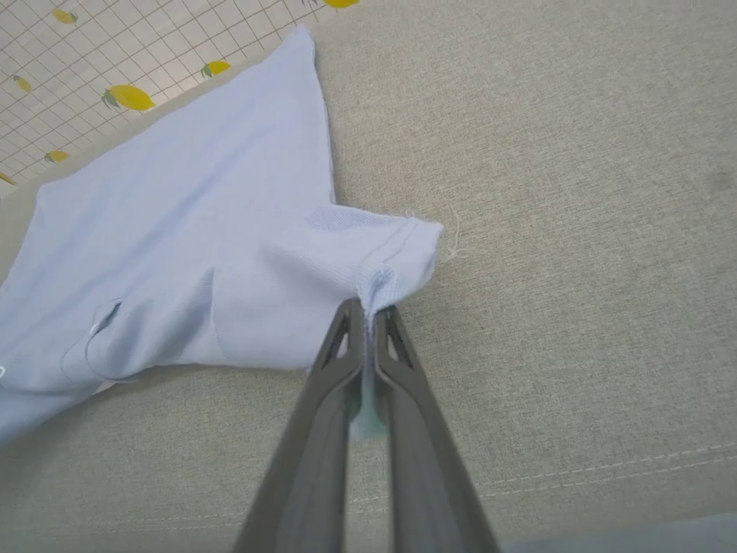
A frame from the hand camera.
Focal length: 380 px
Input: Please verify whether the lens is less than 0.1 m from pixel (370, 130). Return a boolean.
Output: false
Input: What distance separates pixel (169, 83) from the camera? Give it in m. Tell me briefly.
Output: Estimated at 0.935 m.
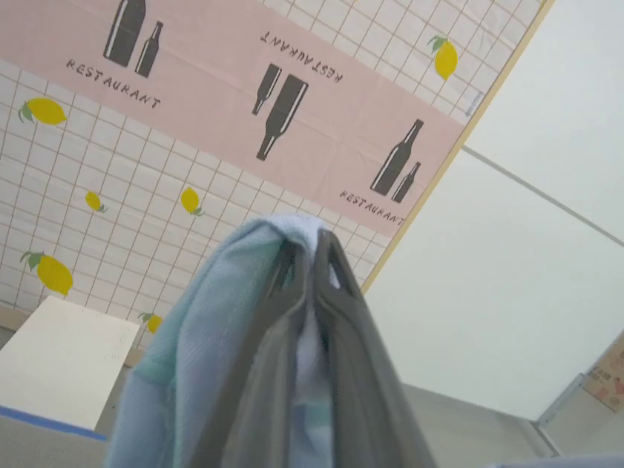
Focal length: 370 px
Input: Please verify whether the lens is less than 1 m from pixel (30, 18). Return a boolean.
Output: true
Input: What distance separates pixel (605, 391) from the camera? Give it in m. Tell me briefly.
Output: Estimated at 2.281 m.
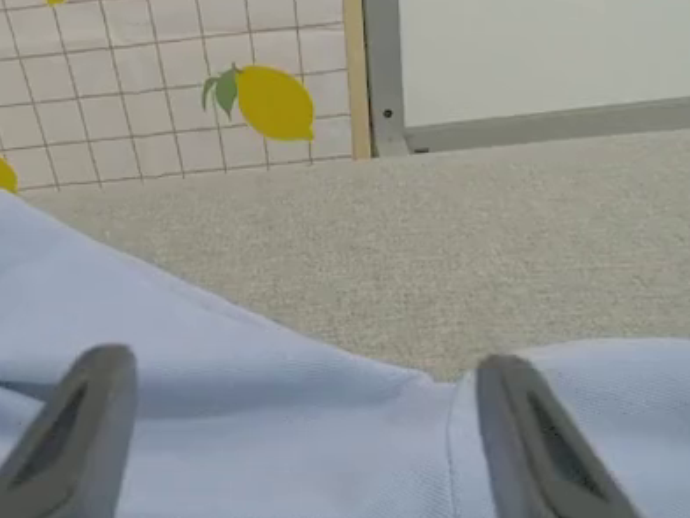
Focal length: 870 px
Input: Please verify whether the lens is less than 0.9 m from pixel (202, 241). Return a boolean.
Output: true
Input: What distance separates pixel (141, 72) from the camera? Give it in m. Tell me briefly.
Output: Estimated at 0.915 m.
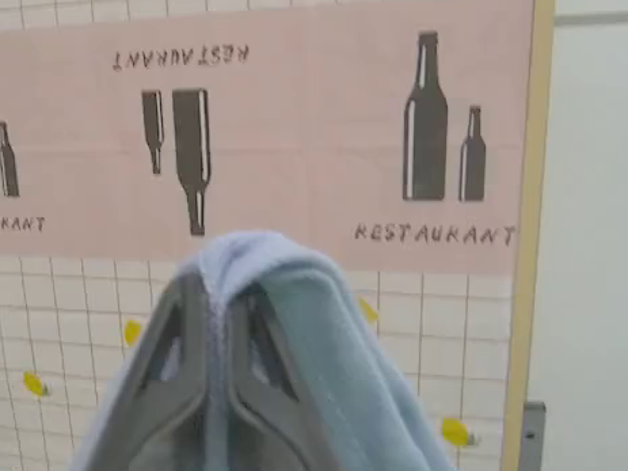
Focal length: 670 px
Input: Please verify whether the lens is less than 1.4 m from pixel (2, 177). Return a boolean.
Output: true
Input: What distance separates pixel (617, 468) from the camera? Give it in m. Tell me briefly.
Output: Estimated at 1.016 m.
